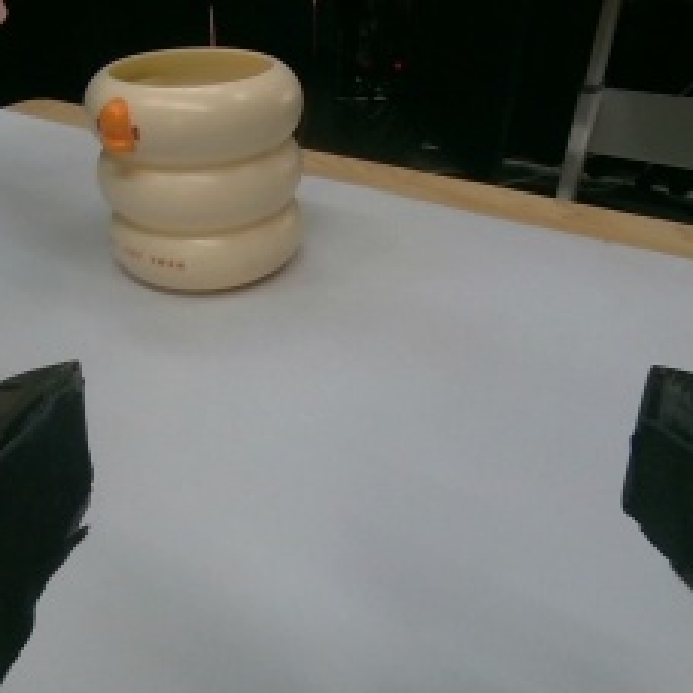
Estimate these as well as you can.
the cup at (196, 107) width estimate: 9.5 cm.
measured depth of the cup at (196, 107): 28.0 cm.
